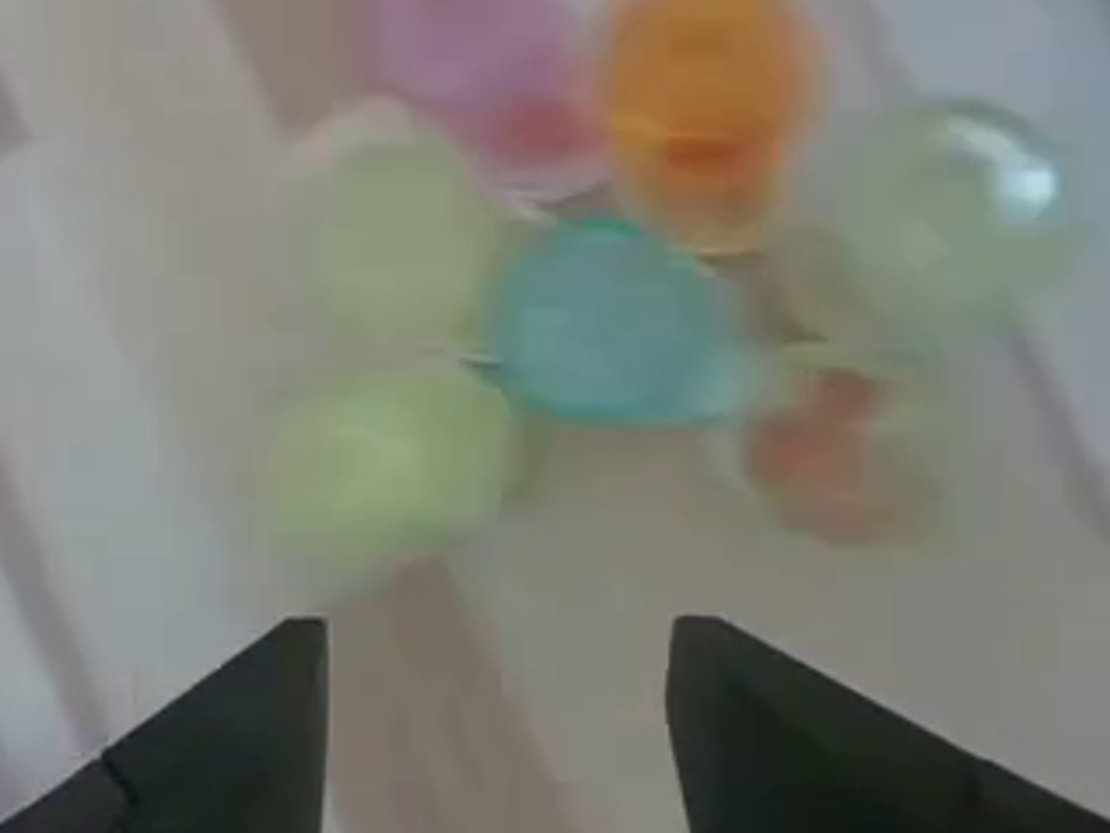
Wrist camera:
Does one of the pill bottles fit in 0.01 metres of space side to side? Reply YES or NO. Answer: NO.
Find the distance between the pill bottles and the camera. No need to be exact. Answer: 0.12 metres.
